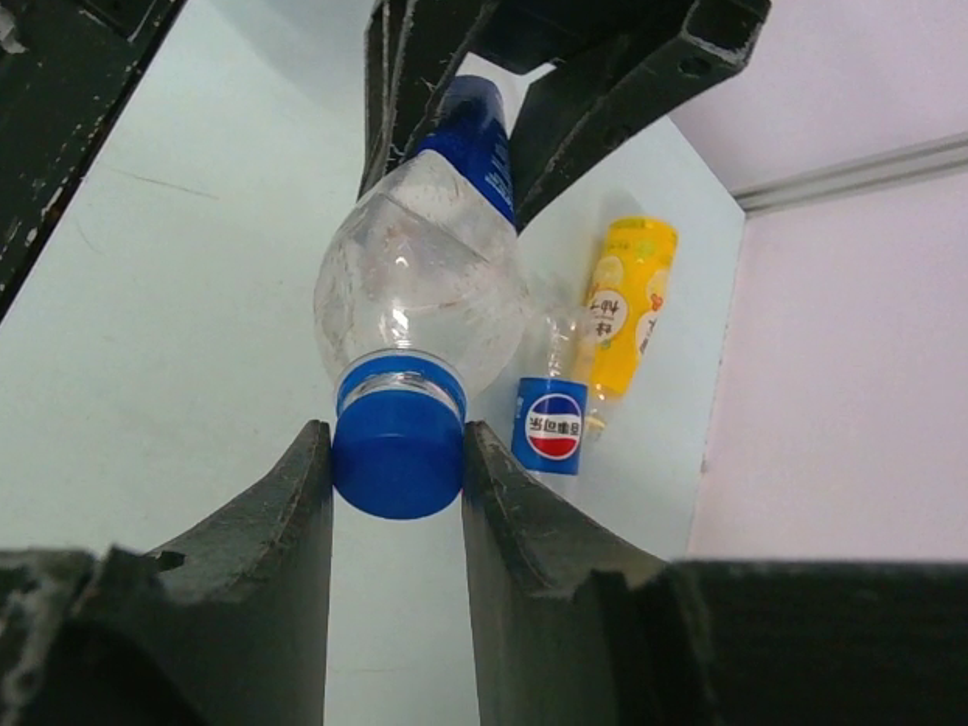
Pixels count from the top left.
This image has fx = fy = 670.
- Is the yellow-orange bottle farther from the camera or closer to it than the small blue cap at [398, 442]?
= farther
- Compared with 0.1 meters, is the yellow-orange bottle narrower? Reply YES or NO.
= YES
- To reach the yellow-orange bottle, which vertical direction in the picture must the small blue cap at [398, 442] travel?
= up
